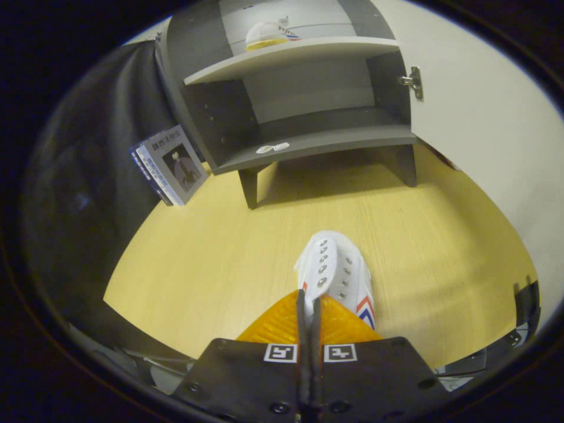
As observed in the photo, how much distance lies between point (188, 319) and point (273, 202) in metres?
0.308

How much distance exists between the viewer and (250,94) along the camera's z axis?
1.436ft

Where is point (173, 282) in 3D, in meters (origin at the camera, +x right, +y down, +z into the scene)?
(-0.233, 0.162, 0.327)

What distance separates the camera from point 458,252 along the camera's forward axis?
0.607ft

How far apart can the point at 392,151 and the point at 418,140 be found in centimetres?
19.7

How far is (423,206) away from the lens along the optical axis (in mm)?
263

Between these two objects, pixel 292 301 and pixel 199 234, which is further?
pixel 199 234

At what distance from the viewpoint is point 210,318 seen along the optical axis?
0.248 meters

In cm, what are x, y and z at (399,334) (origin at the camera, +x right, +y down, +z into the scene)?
(13.1, 16.7, 14.9)

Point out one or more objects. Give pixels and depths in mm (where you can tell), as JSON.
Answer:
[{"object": "desk", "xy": [212, 276], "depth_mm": 309}, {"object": "metal hinge", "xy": [413, 82]}, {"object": "book", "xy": [172, 165], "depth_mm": 483}, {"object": "small white sticker", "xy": [269, 148], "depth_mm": 305}, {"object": "shoe cabinet", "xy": [306, 141], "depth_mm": 288}, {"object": "white shoe", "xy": [335, 273]}]

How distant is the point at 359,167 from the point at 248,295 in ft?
1.194

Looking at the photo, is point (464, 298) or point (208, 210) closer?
point (464, 298)

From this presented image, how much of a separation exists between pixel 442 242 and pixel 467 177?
22.7 centimetres

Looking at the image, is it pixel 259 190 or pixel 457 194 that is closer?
pixel 457 194

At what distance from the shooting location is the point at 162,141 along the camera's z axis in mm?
434

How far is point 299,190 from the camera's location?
39.4 cm

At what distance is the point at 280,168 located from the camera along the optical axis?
18.88 inches

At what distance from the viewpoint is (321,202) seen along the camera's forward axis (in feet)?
1.138
